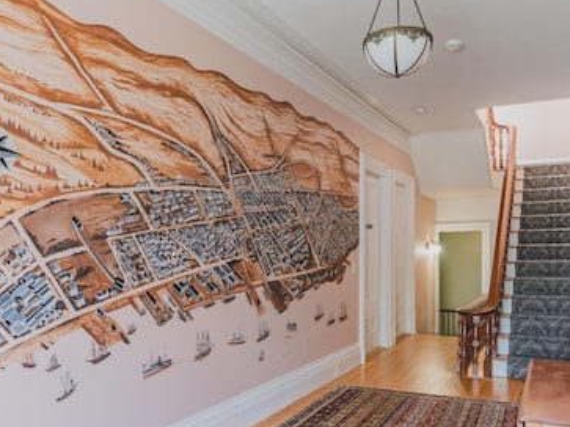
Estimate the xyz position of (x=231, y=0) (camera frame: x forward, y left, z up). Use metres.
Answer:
(3.30, 0.33, 1.34)

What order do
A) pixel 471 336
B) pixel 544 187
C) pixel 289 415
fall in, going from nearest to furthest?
pixel 289 415 < pixel 471 336 < pixel 544 187

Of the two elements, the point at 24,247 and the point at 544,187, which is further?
the point at 544,187

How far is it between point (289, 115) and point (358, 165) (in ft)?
4.94

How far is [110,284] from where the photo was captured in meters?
2.50

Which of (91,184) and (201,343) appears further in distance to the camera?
(201,343)

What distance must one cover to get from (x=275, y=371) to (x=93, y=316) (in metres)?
1.77

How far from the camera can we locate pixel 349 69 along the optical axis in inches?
179

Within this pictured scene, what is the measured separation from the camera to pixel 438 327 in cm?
1027

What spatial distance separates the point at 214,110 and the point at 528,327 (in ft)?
12.6

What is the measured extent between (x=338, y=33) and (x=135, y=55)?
1.67 metres

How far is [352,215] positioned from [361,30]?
2.02m

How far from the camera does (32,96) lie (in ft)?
7.30

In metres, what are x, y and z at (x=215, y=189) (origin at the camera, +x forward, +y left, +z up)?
(3.26, 0.43, 0.15)

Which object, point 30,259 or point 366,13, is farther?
point 366,13

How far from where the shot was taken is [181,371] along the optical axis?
9.54 feet

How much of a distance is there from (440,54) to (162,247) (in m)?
2.76

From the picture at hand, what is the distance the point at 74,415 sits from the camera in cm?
231

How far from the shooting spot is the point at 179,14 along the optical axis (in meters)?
3.04

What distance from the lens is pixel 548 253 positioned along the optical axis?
19.6 ft

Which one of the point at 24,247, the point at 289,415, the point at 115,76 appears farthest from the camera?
the point at 289,415

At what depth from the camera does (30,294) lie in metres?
2.16

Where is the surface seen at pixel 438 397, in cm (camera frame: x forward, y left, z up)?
(410, -129, -154)
